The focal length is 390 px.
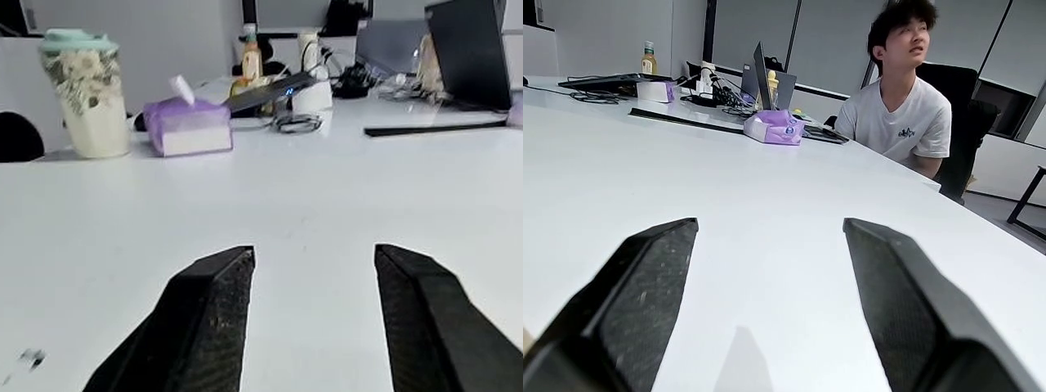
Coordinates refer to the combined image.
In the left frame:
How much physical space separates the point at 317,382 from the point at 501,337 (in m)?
0.127

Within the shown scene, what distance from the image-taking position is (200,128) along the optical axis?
550 mm

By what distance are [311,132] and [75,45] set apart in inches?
14.58

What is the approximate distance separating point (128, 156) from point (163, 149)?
0.201 feet

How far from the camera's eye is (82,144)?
1.765ft

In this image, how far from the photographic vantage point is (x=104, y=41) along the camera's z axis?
0.509 metres

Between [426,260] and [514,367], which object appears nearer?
[514,367]

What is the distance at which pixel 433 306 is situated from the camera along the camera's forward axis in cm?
6.2

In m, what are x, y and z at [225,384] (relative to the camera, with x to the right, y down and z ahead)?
(-0.007, 0.036, 0.072)

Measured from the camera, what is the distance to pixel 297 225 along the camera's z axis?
33.6 centimetres

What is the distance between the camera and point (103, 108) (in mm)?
515

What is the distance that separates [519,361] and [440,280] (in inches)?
0.75

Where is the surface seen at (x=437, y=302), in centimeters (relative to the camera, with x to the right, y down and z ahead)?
(3.0, 1.8, 6.3)

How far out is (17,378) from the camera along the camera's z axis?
0.184 metres

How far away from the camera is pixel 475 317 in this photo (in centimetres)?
6.0
